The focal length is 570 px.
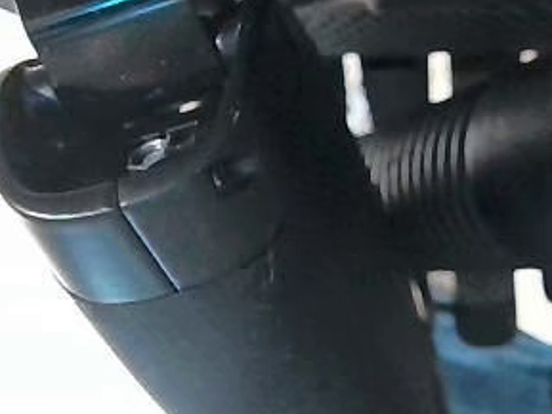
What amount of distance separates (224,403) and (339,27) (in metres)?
0.05

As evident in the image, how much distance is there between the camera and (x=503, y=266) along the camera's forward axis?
9.1 centimetres

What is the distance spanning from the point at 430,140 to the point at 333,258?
33 mm

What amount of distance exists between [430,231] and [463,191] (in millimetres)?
11

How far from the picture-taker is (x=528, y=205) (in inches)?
3.22

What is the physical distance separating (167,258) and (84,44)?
0.070 ft

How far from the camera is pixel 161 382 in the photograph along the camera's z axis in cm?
6.7

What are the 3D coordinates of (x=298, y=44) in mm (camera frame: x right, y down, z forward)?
(3, -18, 66)

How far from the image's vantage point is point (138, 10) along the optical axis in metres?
0.06

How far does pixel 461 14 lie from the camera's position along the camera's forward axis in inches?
2.49

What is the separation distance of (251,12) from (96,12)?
1.4 cm

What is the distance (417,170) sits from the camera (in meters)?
0.09

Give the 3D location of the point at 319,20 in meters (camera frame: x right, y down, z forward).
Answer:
(0.005, -0.022, 0.070)

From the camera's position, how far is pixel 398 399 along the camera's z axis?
0.239ft

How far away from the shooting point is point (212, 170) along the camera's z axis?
0.187ft

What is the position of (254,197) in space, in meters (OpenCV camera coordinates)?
(-0.002, -0.001, 0.059)

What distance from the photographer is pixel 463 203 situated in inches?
3.49
